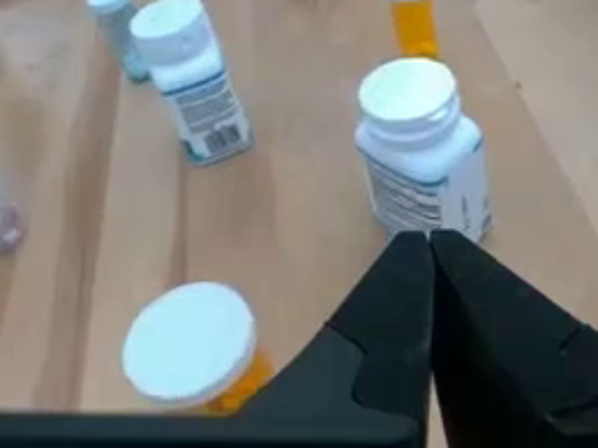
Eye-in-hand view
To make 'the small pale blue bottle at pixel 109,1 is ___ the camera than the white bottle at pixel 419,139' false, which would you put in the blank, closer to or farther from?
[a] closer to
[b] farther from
a
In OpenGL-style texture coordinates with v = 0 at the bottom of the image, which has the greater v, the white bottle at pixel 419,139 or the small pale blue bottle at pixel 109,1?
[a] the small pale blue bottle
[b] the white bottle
a
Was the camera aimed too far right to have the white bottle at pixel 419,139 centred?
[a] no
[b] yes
a
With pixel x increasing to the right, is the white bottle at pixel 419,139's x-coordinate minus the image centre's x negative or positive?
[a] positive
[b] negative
a
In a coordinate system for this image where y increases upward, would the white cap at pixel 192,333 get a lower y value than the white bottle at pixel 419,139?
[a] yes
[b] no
a
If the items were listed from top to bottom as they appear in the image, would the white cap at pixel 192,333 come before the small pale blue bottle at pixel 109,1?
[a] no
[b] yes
a
